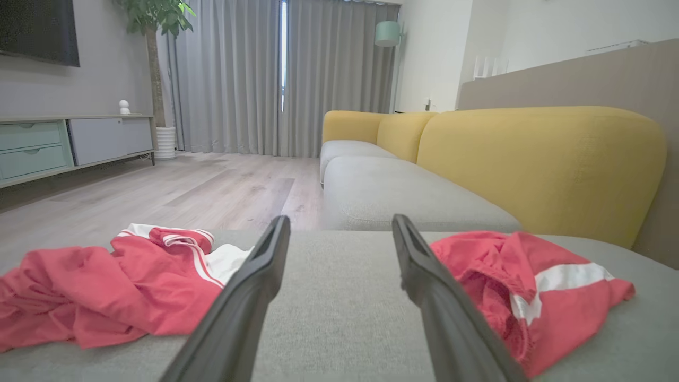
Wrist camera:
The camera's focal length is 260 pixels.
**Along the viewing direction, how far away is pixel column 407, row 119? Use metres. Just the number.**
1.996

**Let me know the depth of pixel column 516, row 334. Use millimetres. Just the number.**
243

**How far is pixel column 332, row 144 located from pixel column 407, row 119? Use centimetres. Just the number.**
77.9

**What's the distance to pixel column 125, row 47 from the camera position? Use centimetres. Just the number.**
252.1

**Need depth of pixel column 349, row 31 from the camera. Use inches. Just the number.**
132.3

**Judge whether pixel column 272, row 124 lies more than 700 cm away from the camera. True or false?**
False

